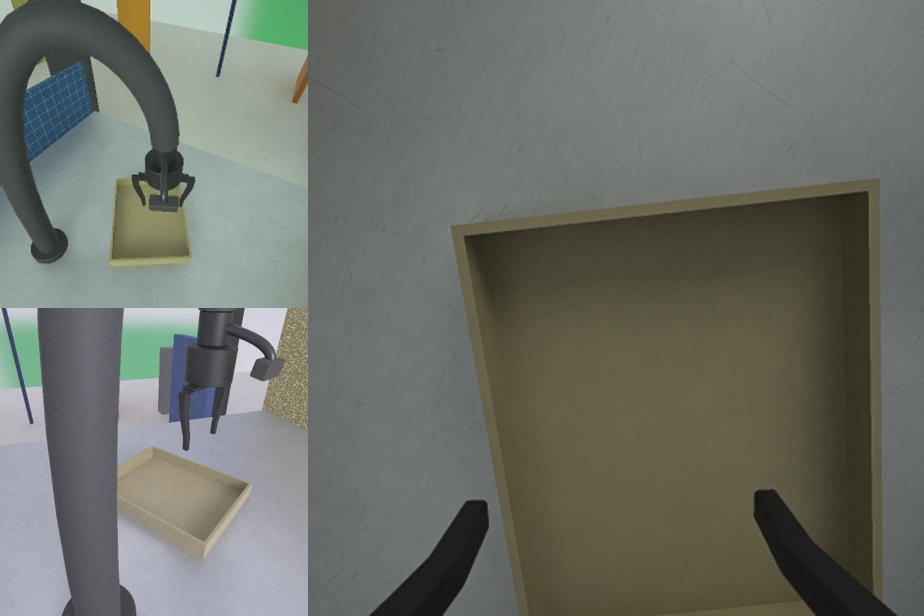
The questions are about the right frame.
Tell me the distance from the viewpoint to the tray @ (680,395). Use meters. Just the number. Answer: 0.267
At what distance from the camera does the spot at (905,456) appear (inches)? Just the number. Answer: 10.8
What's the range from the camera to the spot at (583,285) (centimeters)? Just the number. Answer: 25.6
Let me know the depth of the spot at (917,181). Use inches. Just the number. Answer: 9.7
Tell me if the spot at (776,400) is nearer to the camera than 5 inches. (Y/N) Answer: N.
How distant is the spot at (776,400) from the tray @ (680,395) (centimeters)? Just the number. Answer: 5.6
